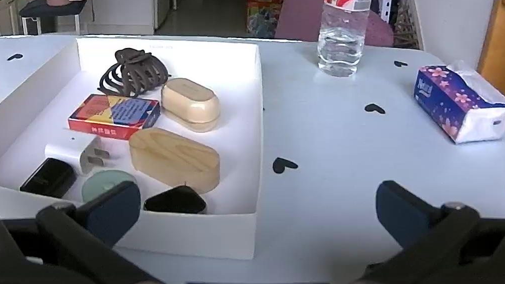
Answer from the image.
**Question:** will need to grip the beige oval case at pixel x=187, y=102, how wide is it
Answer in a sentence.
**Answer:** I'd say 4.5cm.

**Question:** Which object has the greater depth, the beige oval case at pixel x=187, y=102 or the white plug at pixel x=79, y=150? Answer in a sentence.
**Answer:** I'd go with the beige oval case.

